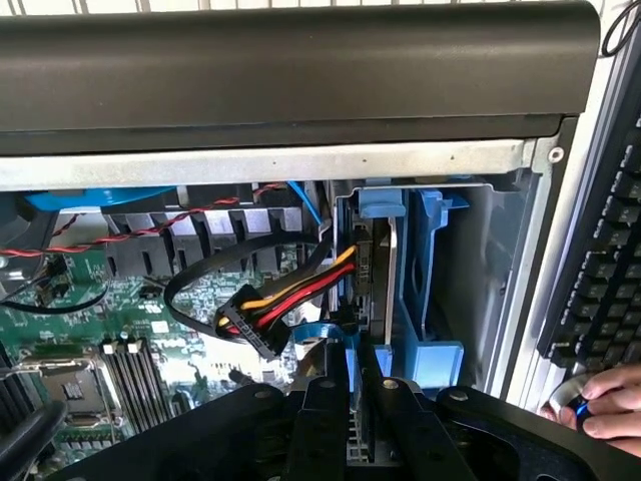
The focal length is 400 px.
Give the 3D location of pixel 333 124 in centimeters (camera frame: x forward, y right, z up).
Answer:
(12.0, 0.4, 3.7)

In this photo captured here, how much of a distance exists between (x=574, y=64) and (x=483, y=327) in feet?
0.385

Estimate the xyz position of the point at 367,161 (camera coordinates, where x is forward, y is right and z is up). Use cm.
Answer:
(12.6, 1.5, 2.6)

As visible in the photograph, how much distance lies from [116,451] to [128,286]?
0.880 ft

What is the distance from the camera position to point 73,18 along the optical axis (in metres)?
0.114

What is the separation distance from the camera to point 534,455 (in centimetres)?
8.6

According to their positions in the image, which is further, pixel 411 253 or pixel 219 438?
pixel 411 253

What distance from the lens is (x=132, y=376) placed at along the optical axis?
36.3 cm

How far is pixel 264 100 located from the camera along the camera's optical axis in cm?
11.6

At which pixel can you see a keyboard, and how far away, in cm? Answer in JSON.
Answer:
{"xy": [601, 271], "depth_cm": 30.7}

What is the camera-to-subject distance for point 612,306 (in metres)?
0.324

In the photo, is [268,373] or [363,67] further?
[268,373]

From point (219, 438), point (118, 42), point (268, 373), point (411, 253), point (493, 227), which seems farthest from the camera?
point (268, 373)

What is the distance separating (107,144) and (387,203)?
0.309ft

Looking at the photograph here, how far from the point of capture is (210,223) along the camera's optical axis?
0.213 meters

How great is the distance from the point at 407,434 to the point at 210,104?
0.333 ft

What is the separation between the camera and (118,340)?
34.3cm

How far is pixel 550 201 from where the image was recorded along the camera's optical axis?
133 millimetres
